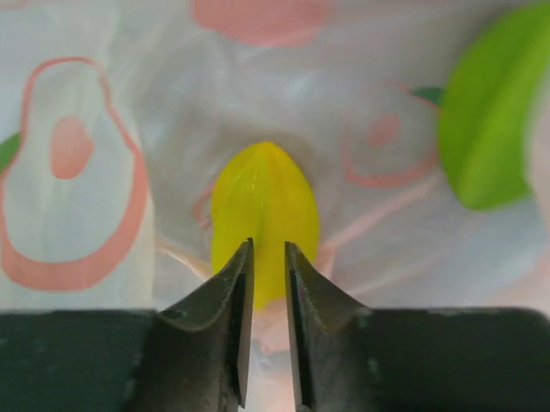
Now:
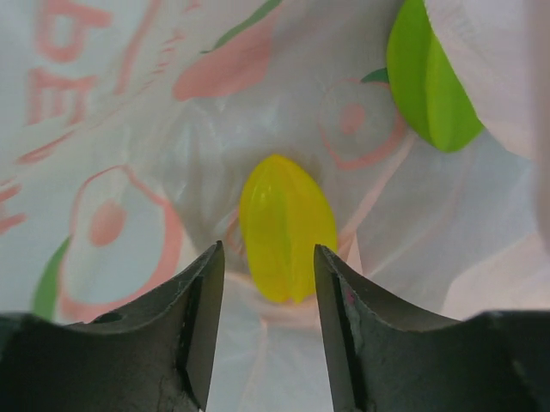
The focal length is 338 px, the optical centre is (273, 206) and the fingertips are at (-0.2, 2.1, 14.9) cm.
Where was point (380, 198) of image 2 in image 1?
[375, 225]
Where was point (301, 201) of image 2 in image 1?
[288, 203]
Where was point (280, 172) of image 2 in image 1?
[271, 164]
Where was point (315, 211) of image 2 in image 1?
[300, 219]
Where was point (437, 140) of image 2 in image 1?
[466, 191]
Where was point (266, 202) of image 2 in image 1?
[248, 190]
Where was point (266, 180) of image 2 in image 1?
[254, 167]
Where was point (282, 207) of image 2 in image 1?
[263, 203]
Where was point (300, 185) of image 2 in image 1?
[294, 184]
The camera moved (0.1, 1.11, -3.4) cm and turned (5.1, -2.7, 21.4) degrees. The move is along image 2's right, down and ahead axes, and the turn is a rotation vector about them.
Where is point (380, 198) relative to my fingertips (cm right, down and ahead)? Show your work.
Match in image 1: (375, 225)
Lens distortion: small
Without the rotation = (375, 225) rotated by (-5.1, 2.7, -21.4) degrees = (398, 213)
Parallax in x = 398 − 380 = 18 px
Pixels from centre = 398 − 273 = 125 px
Depth = (focal length × move right − pixels from centre × move ahead) / parallax = (338 × 0.1 − 125 × (-3.4)) / 18 = (33.8 − (-425)) / 18 = 458.8 / 18 = 25.5 cm
Right of the camera = (x − centre x) × depth / focal length = (380 − 273) × 25.5 / 338 = 8.1 cm
Down from the camera = (y − centre y) × depth / focal length = (198 − 206) × 25.5 / 338 = -0.6 cm
From the fingertips = (right, down, depth) − fingertips = (8.1, -0.6, 25.5) − (-0.2, 2.1, 14.9) = (8.3, -2.7, 10.6) cm
Would closing now pinch that exact spot? no
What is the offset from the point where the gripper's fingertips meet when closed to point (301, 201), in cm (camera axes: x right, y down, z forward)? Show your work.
Match in image 1: (288, 203)
Lens distortion: small
Without the rotation = (288, 203) rotated by (-5.1, 2.7, -21.4) degrees = (307, 224)
Parallax in y = 224 − 201 = 23 px
Pixels from centre = 224 − 206 = 18 px
Depth = (focal length × move down − pixels from centre × move ahead) / parallax = (338 × 1.11 − 18 × (-3.4)) / 23 = (375.18 − (-61.2)) / 23 = 436.38 / 23 = 19.0 cm
Right of the camera = (x − centre x) × depth / focal length = (301 − 273) × 19.0 / 338 = 1.6 cm
Down from the camera = (y − centre y) × depth / focal length = (201 − 206) × 19.0 / 338 = -0.3 cm
From the fingertips = (right, down, depth) − fingertips = (1.6, -0.3, 19.0) − (-0.2, 2.1, 14.9) = (1.8, -2.4, 4.1) cm
Would closing now pinch that exact spot? no
